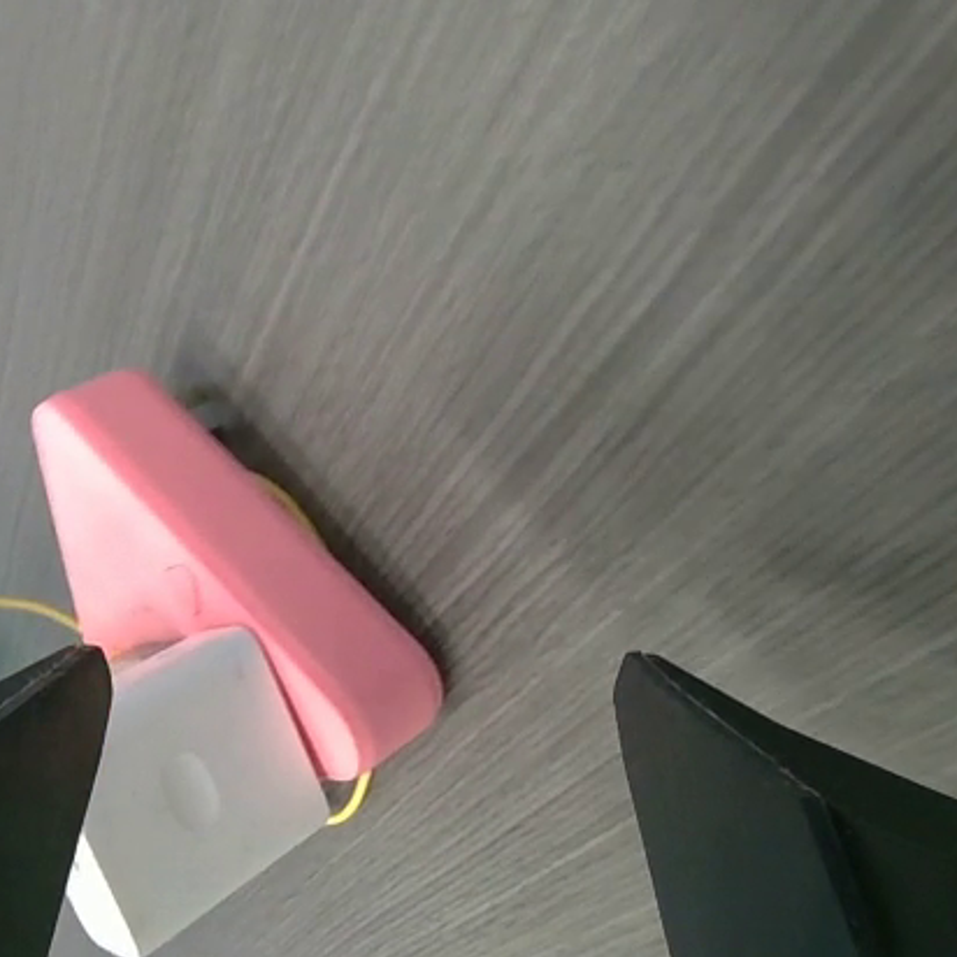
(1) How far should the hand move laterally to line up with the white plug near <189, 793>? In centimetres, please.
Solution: Left: 3.7 cm
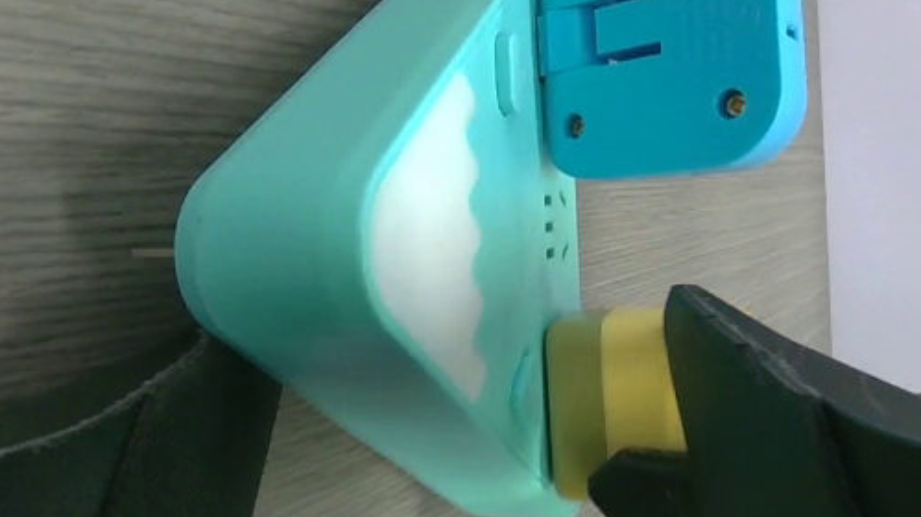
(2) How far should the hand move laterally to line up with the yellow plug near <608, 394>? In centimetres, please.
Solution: Right: 2.6 cm
